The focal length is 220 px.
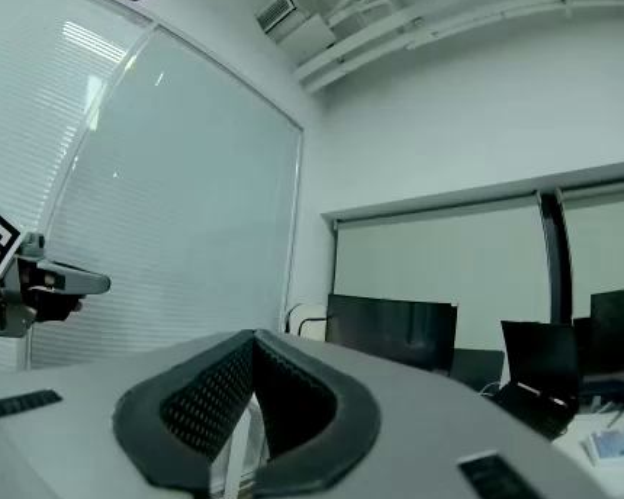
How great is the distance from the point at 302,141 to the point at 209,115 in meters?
0.761

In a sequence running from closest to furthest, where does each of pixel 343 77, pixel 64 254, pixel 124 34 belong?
1. pixel 64 254
2. pixel 124 34
3. pixel 343 77

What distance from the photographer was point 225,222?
0.976 meters

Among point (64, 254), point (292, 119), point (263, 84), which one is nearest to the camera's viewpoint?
point (64, 254)

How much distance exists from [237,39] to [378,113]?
1139 millimetres

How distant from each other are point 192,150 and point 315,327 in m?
1.067

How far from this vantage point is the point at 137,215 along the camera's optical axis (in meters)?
0.634

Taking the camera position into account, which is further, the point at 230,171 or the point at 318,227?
the point at 318,227

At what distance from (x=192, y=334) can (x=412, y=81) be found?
2109mm

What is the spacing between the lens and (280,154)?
1.324 m

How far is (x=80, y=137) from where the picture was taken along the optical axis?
430mm

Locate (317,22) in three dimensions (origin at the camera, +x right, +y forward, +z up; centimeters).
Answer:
(15.0, 116.6, 166.2)

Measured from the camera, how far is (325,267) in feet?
5.382

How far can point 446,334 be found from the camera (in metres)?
0.865

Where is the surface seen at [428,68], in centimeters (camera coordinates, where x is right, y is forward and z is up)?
(94.5, 128.4, 126.6)

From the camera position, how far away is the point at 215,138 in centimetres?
92.1

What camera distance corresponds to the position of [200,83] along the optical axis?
83.3cm

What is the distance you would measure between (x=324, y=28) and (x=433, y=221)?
1.581m

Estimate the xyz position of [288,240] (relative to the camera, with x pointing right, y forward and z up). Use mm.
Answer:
(-145, 1355, 57)

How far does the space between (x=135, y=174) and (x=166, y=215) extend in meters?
0.204

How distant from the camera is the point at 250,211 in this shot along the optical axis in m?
1.107

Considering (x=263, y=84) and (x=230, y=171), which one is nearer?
(x=230, y=171)

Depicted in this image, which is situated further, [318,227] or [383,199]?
[318,227]
